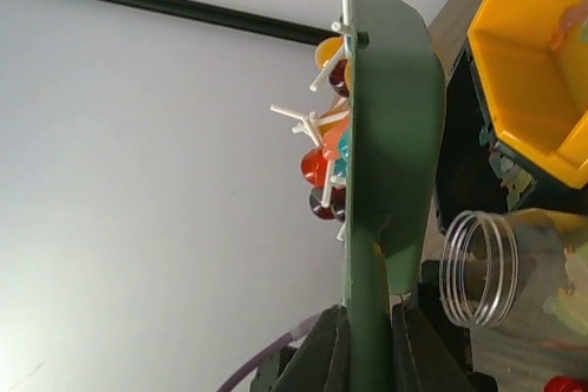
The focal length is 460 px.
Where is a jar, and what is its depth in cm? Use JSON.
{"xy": [556, 279], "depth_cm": 23.4}
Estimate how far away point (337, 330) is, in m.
0.08
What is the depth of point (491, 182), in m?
0.47
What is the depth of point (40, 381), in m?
0.72
